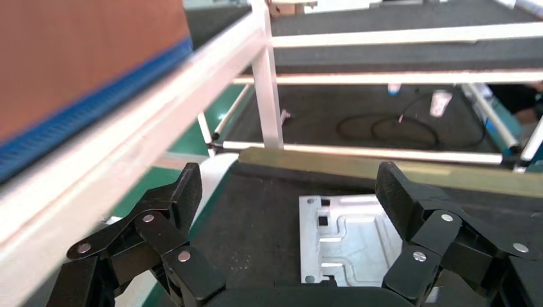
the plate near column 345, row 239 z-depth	31 cm
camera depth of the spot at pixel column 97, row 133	17 cm
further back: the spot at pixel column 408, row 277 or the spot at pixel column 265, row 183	The spot at pixel column 265, row 183
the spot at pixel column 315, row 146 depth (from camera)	115 cm
